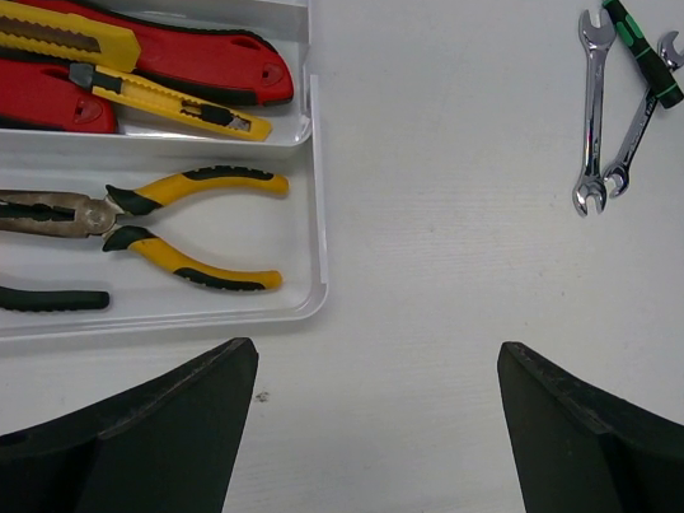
### Which direction of camera yaw, right or left, would bring the yellow cutter closer to the middle of the image?
left

### The black-green handle sits toward which compass direction, west or east, if this photo was taken with the camera level and looking south?
east

### Suppose the picture is shown in a mirror. Does the black-green handle then appear on the left?
no

### Because of the yellow cutter, which side of the frame is the safe lane, right or left?
right

